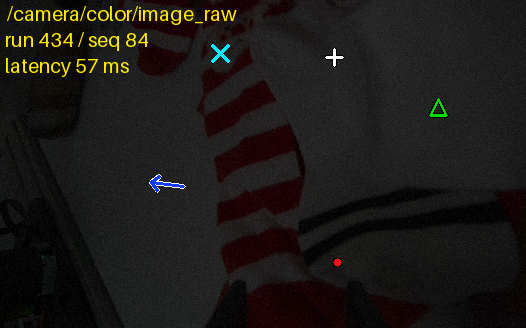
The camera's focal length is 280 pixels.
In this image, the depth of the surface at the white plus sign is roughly 126 mm.
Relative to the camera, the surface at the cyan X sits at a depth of 210 mm.
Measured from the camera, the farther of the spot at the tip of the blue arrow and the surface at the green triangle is the spot at the tip of the blue arrow.
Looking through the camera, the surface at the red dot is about 126 mm away.
